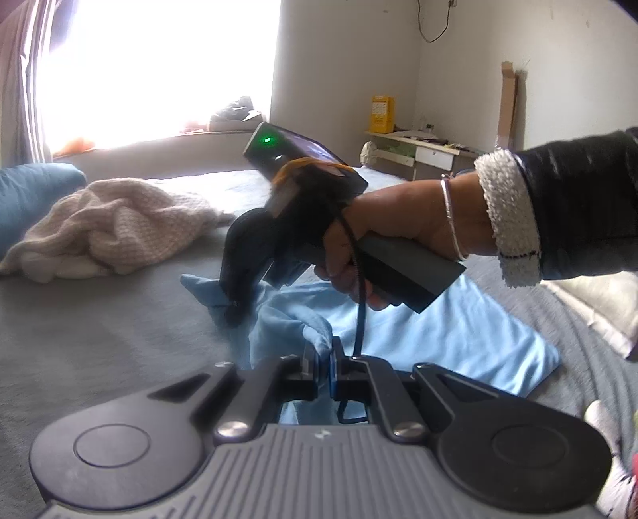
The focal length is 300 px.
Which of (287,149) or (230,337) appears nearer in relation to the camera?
(287,149)

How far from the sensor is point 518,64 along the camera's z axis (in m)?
1.204

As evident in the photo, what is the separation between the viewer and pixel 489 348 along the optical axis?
330 millimetres

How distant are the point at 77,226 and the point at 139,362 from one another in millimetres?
303

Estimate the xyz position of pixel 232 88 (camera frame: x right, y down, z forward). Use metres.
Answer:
(-0.728, -1.505, 2.037)

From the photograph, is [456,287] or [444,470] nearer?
[444,470]

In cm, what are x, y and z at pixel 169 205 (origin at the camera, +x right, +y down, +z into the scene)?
(-29.8, -13.1, 52.0)

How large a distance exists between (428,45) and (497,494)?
2.639m

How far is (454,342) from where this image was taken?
1.118 ft

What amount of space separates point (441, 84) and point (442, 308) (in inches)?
84.35

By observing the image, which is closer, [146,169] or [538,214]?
[538,214]

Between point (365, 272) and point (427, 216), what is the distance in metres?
0.055

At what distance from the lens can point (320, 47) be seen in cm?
157.7

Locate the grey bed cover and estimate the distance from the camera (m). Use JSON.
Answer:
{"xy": [100, 331], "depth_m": 0.295}

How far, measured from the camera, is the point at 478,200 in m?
0.173

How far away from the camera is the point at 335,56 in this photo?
5.399ft

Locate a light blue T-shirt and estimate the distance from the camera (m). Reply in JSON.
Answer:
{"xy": [459, 331], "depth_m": 0.358}

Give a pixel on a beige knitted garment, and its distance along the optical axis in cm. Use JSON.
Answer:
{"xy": [112, 228], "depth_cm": 41.7}

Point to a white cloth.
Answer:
(598,300)

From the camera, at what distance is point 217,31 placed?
5.627 feet

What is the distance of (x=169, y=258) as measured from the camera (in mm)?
465
